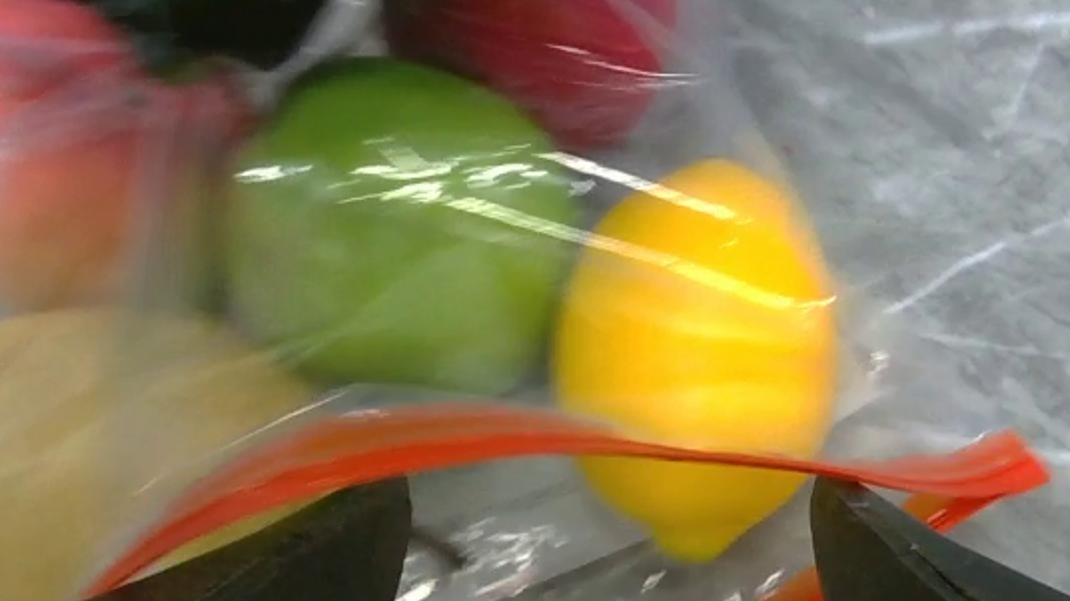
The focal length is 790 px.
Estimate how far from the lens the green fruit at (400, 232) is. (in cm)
16.8 cm
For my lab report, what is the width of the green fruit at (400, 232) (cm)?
7.3 cm
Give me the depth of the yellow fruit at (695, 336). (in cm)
17.1 cm
